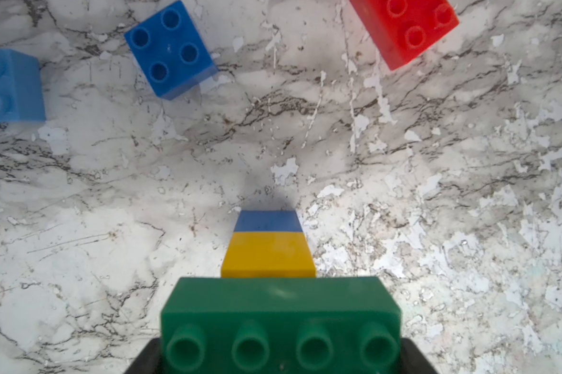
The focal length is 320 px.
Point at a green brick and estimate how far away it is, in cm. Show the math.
Pixel: (279, 348)
Opposite edges: (163, 353), (398, 353)
Span in the image = 398 - 163 = 235 px
Actual span ≈ 5.6 cm
Distance from the camera = focal length * actual span / span in the image = 320 * 5.6 / 235 = 7.6 cm
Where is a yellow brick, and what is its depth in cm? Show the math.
Pixel: (264, 255)
Opposite edges: (225, 254), (311, 254)
Span in the image = 311 - 225 = 86 px
Actual span ≈ 3.3 cm
Distance from the camera = focal length * actual span / span in the image = 320 * 3.3 / 86 = 12.3 cm
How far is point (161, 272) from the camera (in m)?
0.183
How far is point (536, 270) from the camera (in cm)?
18.8
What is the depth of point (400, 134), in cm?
17.7
